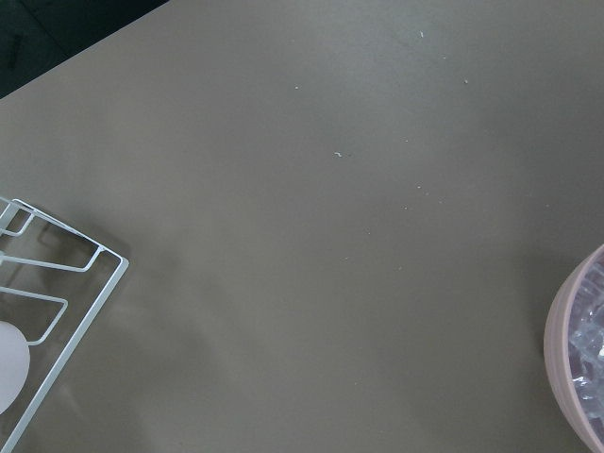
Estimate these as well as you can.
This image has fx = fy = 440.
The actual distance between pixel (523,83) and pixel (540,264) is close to 0.19m.
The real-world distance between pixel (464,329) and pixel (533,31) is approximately 0.32m.
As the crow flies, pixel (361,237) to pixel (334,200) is 0.04m.
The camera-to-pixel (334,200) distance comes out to 0.42m.
